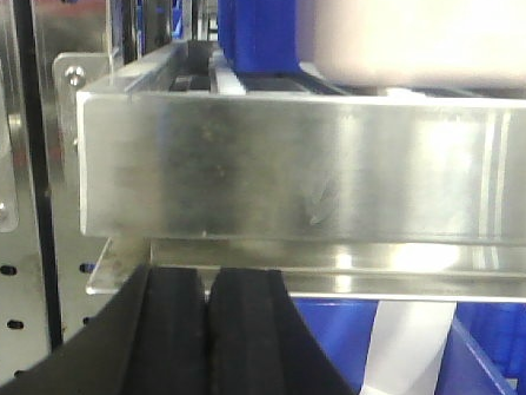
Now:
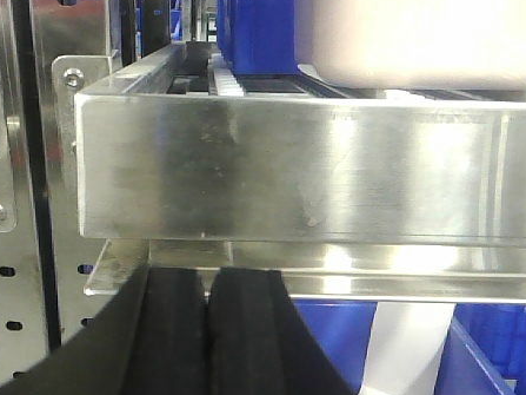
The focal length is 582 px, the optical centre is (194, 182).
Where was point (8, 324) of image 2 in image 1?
[10, 323]
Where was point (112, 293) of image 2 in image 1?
[113, 292]
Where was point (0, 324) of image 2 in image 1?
[1, 323]
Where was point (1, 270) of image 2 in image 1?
[3, 269]
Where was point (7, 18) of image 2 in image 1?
[9, 16]
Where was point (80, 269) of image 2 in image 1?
[82, 268]
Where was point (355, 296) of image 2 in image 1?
[357, 295]
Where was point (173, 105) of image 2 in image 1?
[175, 103]
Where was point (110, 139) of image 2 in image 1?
[112, 135]
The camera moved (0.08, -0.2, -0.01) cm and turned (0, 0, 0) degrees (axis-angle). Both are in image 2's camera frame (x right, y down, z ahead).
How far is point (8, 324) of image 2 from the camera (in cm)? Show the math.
Match in image 1: (10, 323)
Lens distortion: small
Without the rotation = (10, 323) rotated by (0, 0, 0) degrees = (10, 323)
Disparity in x = 10 - 8 = 2 px, too small to triangulate
Depth by eye ≈ 44.1 cm
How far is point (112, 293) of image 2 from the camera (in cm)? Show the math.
Match in image 1: (113, 292)
Lens distortion: small
Without the rotation = (113, 292) rotated by (0, 0, 0) degrees = (113, 292)
Disparity in x = 113 - 112 = 1 px, too small to triangulate
Depth by eye ≈ 26.2 cm
